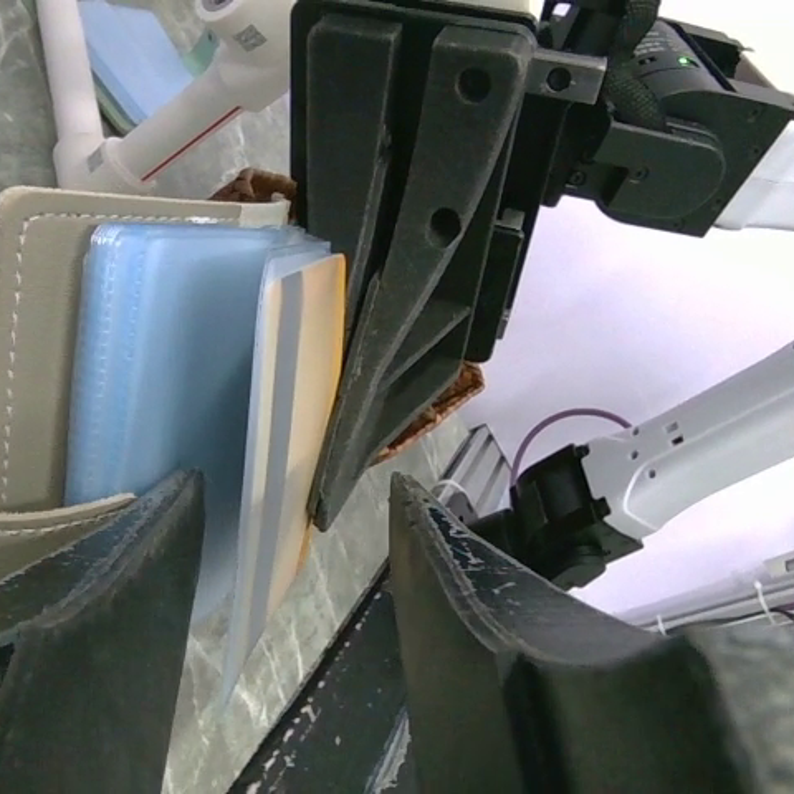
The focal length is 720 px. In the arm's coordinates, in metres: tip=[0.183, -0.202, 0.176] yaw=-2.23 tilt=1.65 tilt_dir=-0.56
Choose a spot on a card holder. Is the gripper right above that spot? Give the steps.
Card holder: pixel (25, 525)
Going straight down, the gripper lands at: (280, 492)
Offset right in the picture ≈ -0.042 m
Offset up in the picture ≈ -0.025 m
Picture right, in the arm's axes = (cos(yaw), sin(yaw)) = (cos(-2.23), sin(-2.23)) = (-0.612, -0.790)
Picture up, in the arm's axes = (-sin(yaw), cos(yaw)) = (0.790, -0.612)
Move = offset right × picture right + offset up × picture up = -0.042 × (-0.612, -0.790) + (-0.025) × (0.790, -0.612) = (0.006, 0.048) m
Target = tip + move = (0.183, -0.202) + (0.006, 0.048) = (0.189, -0.154) m
Distance to move = √(0.006² + 0.048²) = 0.048 m
Lined up (within 0.02 m)? 0.048 ≥ 0.02, so no
